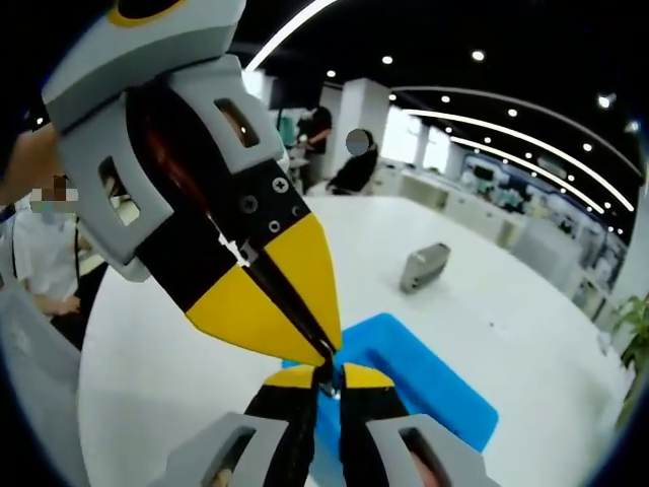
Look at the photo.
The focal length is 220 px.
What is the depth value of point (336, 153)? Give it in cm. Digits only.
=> 343.1
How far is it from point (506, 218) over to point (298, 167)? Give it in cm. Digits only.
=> 232.7
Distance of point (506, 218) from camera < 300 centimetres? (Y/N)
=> Y.
